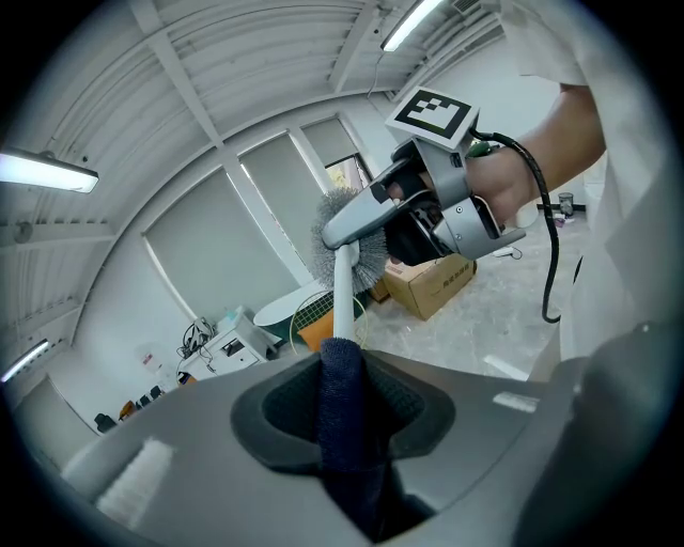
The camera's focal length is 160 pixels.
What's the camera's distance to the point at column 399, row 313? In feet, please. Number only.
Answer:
5.1
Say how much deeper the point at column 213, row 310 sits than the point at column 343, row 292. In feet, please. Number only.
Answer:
5.4
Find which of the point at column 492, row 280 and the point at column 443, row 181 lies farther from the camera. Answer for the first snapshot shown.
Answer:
point at column 492, row 280
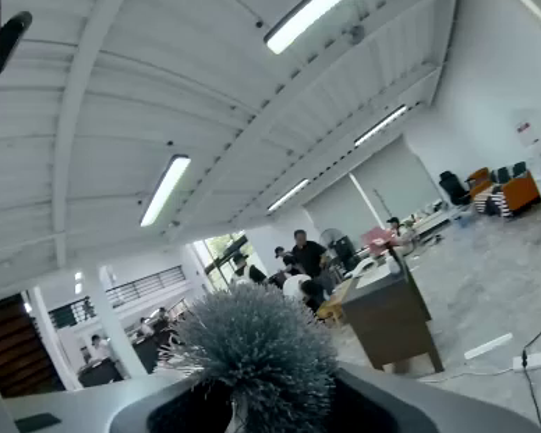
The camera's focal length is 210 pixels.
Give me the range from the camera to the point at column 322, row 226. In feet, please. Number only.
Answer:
13.4
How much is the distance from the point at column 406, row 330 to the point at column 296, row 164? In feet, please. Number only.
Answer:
11.3
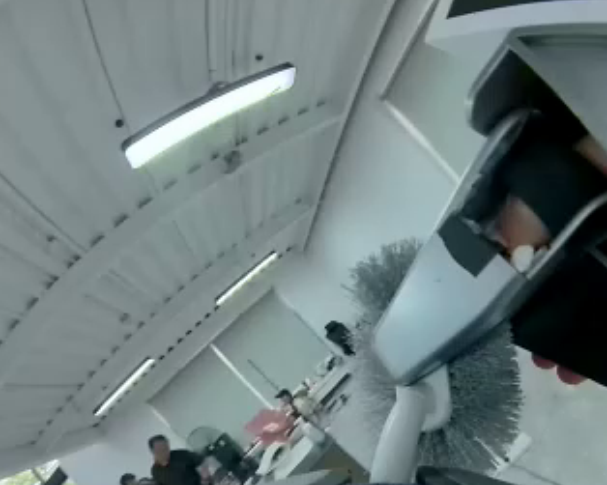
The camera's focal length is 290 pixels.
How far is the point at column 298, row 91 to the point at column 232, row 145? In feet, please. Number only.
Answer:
2.5
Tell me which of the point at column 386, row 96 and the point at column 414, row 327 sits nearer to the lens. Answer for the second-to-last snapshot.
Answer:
point at column 414, row 327
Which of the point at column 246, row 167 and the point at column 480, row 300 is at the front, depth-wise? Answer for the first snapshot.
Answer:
point at column 480, row 300
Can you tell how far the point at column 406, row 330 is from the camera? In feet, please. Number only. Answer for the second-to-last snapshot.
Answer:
3.8
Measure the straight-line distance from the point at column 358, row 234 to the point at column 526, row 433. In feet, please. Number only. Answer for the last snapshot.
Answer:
10.6
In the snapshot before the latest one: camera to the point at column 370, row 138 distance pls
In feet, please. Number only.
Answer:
12.6
